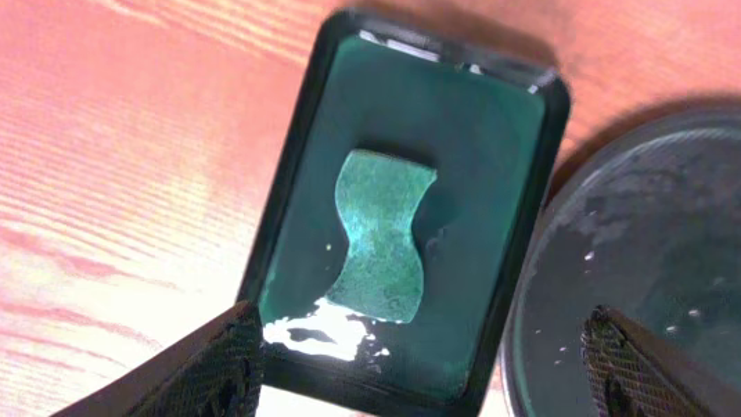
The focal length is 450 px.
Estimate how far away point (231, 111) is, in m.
0.350
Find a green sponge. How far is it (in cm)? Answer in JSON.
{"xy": [382, 183], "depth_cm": 32.4}
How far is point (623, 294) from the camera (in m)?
0.358
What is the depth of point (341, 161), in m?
0.352
